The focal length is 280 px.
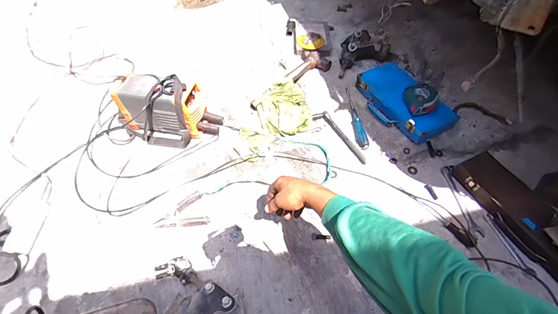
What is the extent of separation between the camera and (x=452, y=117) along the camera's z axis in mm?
889

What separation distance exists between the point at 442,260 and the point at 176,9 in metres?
1.695

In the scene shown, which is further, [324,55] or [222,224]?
[324,55]

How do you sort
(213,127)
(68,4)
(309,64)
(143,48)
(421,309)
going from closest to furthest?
(421,309), (213,127), (309,64), (143,48), (68,4)

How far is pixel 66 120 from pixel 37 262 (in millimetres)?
517

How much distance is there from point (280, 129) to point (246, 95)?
24.0cm

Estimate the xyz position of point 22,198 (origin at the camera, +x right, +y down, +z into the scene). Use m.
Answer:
(-0.742, 0.120, 0.820)

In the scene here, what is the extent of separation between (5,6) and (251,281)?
2192mm

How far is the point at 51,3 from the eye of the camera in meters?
1.611

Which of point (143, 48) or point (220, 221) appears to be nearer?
point (220, 221)

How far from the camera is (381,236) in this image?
14.22 inches

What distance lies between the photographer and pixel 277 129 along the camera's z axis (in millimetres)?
913

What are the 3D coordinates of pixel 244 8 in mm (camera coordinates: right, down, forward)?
(-181, -787, 1497)

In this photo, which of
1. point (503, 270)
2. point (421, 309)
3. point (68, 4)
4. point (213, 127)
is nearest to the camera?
point (421, 309)

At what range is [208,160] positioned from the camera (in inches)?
34.48

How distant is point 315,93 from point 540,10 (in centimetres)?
62.6

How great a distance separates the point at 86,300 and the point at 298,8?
1.441m

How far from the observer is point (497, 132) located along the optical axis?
2.988 ft

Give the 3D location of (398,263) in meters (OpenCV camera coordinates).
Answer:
(0.138, 0.124, 0.328)

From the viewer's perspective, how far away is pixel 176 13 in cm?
150.3

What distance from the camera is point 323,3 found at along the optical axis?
146.5 cm

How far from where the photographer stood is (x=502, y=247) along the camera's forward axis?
70.1 centimetres
